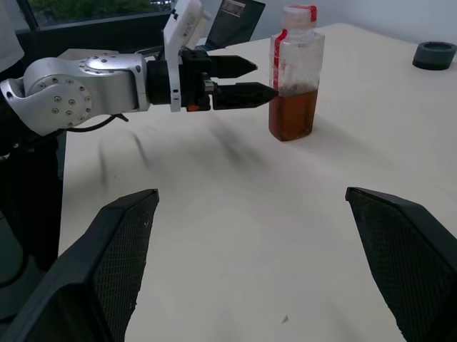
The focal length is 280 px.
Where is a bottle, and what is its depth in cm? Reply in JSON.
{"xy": [297, 49], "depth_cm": 31.3}
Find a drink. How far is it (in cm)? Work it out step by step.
Position in the image: (290, 112)
Opposite edges: (270, 115), (313, 115)
Apparent size = 313 - 270 = 43 px
Actual size ≈ 5.8 cm
Distance from the camera = focal length * actual size / apparent size = 280 * 5.8 / 43 = 37.8 cm
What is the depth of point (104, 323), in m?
0.060
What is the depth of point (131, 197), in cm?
9.3
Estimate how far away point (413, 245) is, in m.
0.068
